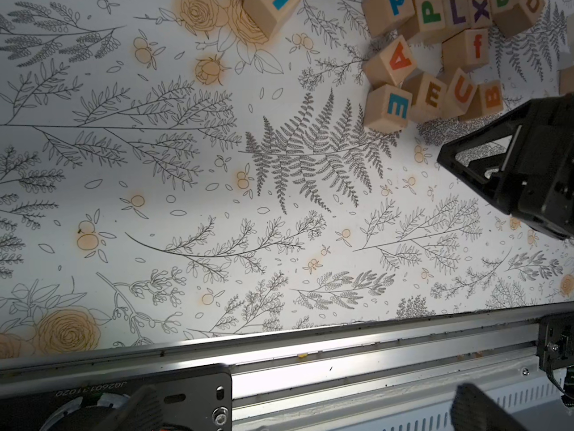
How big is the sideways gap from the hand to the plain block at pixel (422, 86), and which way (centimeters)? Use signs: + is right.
+10.8
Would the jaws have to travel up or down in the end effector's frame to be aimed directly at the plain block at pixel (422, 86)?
up
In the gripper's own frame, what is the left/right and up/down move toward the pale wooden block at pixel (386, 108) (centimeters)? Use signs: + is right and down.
(+7.2, -5.6)
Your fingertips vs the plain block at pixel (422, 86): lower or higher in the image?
lower
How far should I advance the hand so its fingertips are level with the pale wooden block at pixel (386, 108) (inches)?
8.4
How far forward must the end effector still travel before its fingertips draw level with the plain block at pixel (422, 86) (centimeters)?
23.3
